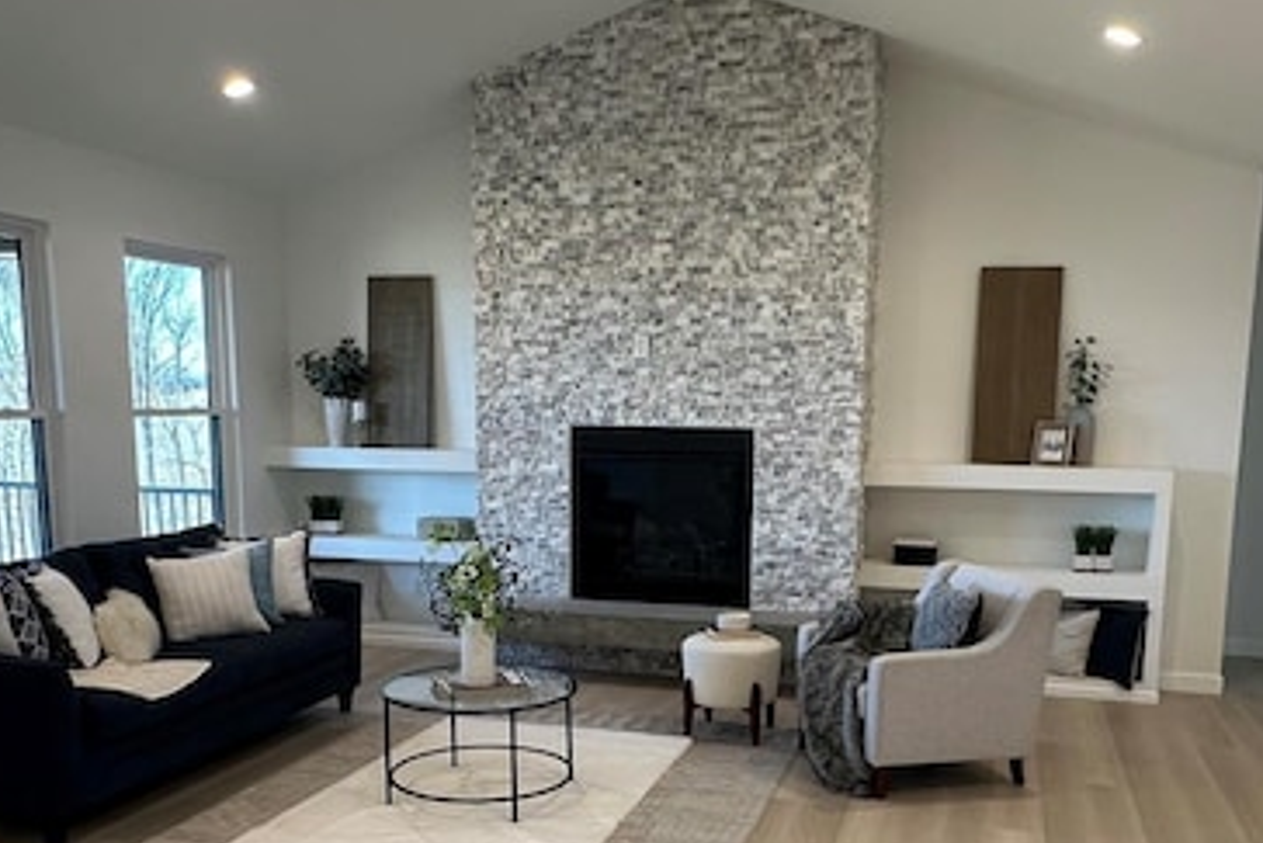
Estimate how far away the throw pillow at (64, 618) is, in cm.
454.7
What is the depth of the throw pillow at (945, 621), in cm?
500.4
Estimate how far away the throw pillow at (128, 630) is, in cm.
490.6
